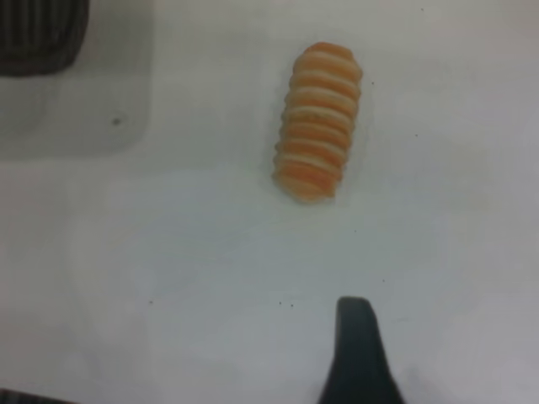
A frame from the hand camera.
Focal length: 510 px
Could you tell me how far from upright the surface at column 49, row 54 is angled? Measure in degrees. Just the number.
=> 15
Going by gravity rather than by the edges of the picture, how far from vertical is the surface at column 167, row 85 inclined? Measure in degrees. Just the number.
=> 90
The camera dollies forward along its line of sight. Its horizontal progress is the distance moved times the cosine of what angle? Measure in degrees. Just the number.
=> 71
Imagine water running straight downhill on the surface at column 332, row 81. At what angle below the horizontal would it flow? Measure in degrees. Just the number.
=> 10
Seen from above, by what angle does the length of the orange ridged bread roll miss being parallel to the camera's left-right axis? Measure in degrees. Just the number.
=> 79
